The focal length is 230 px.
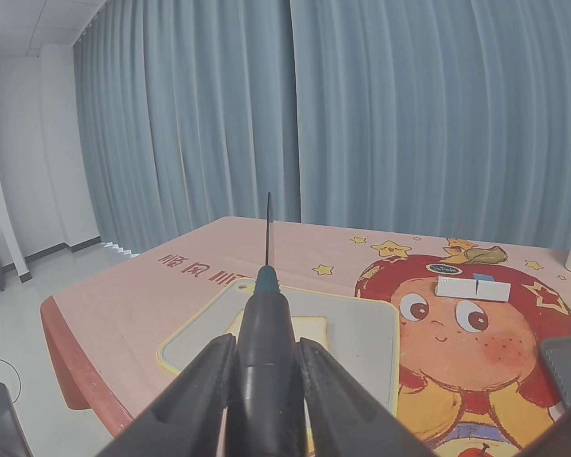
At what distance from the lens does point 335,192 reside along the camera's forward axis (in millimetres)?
1081

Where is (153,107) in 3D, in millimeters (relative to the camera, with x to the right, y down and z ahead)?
(-976, -908, 1440)

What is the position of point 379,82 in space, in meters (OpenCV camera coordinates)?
(0.413, -0.624, 0.860)

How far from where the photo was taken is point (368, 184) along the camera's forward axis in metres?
1.05

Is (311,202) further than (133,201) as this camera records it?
No

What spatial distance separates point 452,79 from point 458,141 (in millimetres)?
251

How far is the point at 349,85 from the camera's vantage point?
0.89 metres

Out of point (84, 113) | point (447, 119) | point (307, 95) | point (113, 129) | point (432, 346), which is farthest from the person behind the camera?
point (84, 113)

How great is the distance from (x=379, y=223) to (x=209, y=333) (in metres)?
0.96

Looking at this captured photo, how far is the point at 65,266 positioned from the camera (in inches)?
79.74

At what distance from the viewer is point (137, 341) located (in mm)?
245

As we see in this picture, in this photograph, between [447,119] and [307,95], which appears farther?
[307,95]

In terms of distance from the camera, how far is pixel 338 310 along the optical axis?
0.30 meters

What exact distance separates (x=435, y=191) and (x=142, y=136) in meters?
2.01

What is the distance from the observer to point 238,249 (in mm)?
513

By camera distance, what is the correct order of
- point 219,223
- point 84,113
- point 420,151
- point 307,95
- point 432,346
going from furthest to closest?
point 84,113
point 307,95
point 420,151
point 219,223
point 432,346

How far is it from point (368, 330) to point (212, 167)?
136.1 centimetres

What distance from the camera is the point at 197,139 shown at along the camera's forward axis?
1.38 metres

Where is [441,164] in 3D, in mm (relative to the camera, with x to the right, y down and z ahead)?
(638, -255, 828)

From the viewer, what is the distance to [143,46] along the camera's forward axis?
50.95 inches

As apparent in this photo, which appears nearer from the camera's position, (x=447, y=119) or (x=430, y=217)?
(x=447, y=119)

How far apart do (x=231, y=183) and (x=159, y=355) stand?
1194 millimetres

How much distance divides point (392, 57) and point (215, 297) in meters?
1.05
